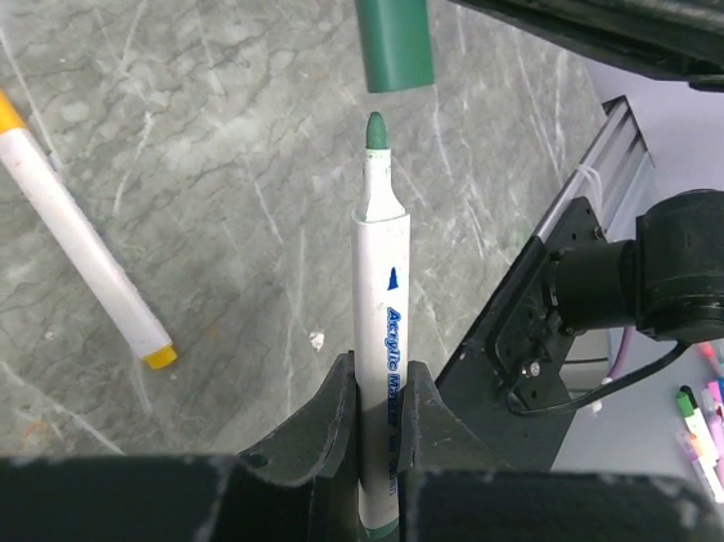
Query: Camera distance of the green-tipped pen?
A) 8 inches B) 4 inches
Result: B) 4 inches
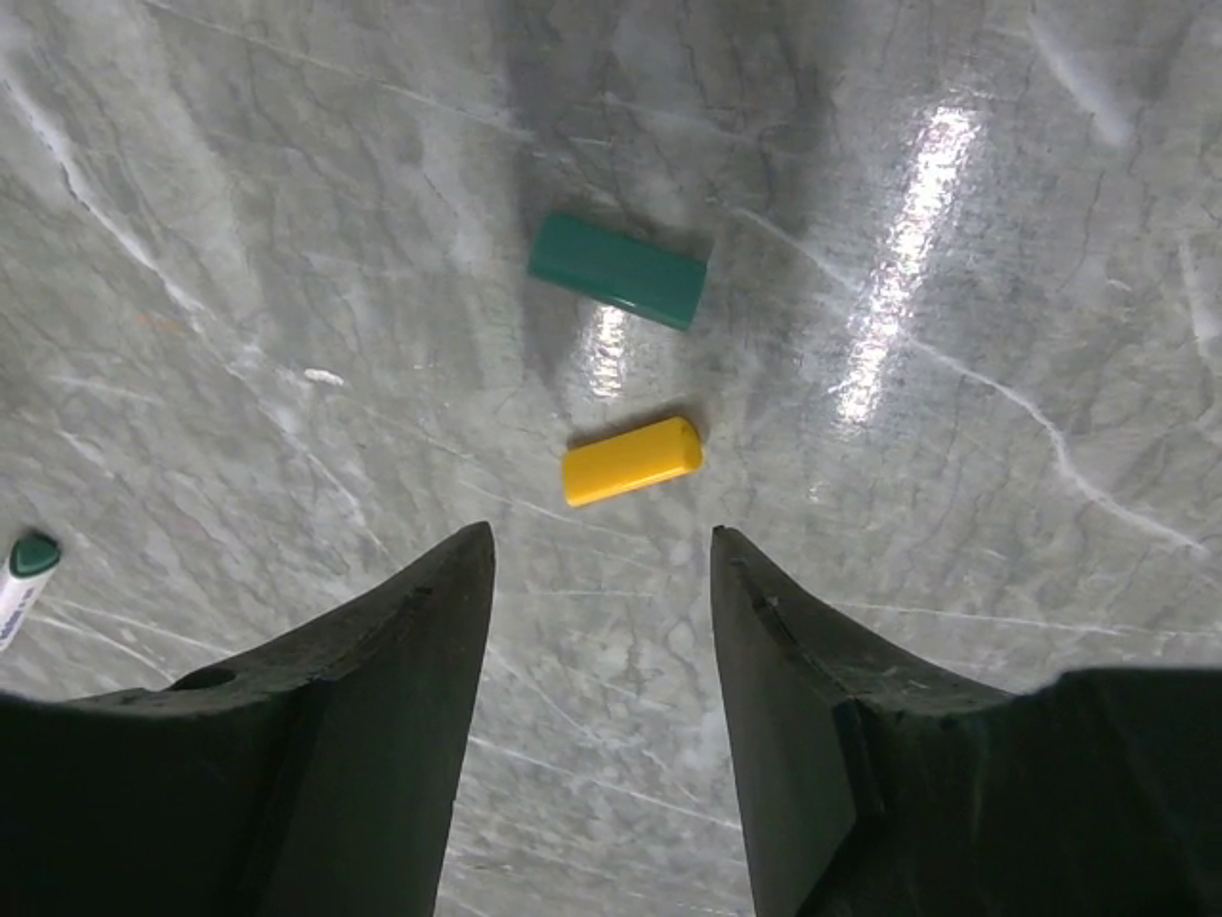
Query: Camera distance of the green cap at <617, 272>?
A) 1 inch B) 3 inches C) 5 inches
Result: C) 5 inches
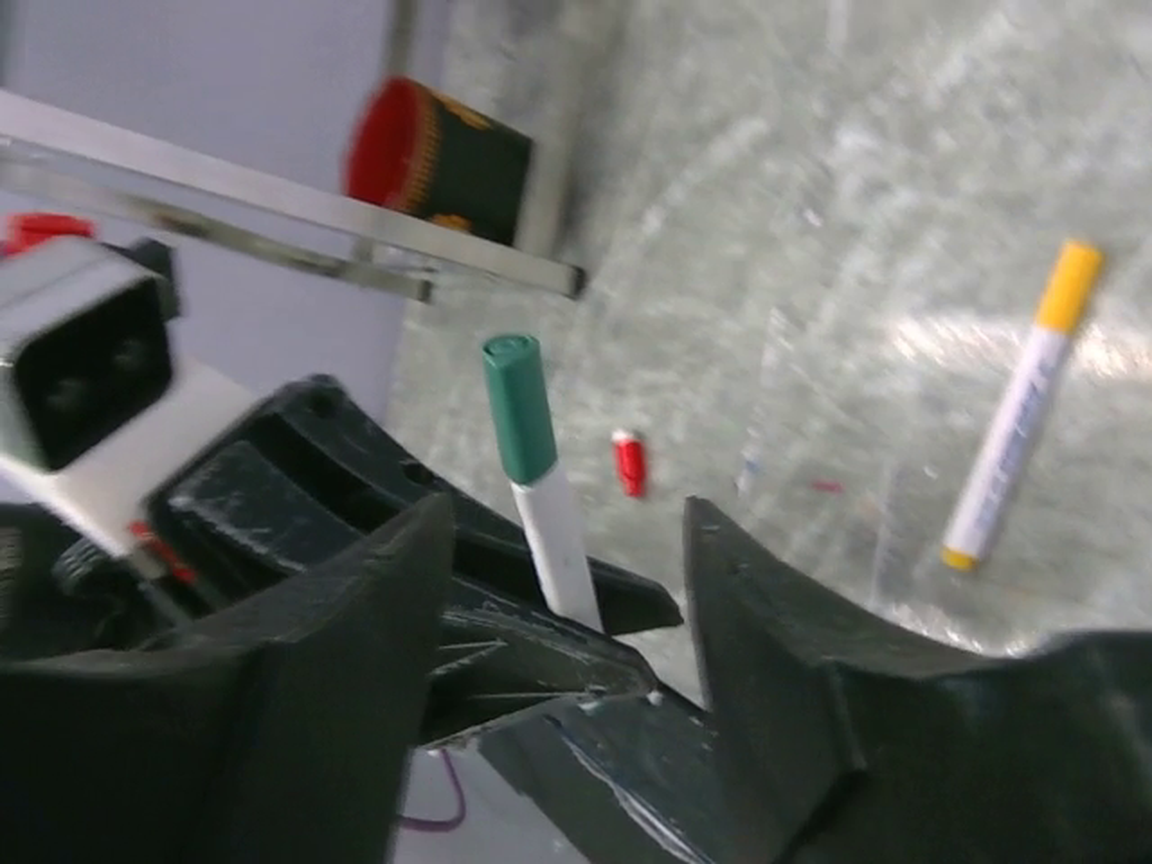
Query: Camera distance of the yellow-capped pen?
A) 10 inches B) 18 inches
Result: A) 10 inches
